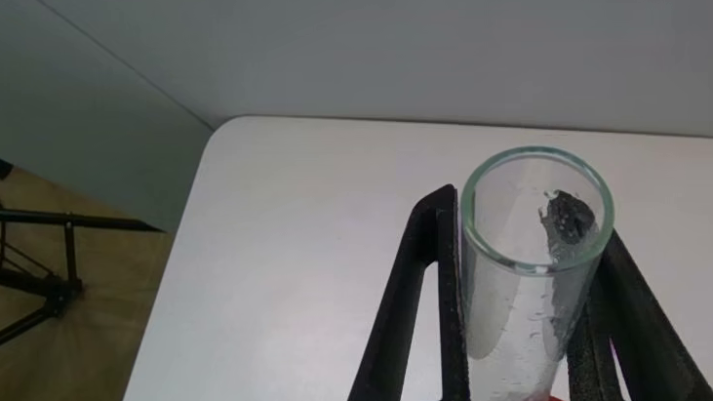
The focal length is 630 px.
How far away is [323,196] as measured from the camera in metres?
0.410

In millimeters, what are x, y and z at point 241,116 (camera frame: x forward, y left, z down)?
(464, 78, -58)

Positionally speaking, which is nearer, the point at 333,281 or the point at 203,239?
the point at 333,281

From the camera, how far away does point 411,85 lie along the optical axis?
0.355 metres

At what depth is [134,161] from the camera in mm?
668

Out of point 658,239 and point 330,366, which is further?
point 330,366

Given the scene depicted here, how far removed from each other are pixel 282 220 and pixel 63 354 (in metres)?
1.289

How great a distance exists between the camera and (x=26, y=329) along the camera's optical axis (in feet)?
4.816

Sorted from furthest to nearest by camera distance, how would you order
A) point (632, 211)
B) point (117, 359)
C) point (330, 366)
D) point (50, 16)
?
point (117, 359) → point (50, 16) → point (330, 366) → point (632, 211)

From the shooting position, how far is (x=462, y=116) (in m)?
0.376

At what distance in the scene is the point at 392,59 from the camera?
33.3 centimetres

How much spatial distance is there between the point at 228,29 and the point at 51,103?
0.875 ft

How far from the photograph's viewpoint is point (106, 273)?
155.2cm

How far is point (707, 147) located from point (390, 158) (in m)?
0.187

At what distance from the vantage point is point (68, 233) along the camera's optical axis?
50.95 inches

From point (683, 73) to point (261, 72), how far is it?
234 millimetres

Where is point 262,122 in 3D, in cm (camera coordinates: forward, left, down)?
(45.4, 6.2, -5.3)
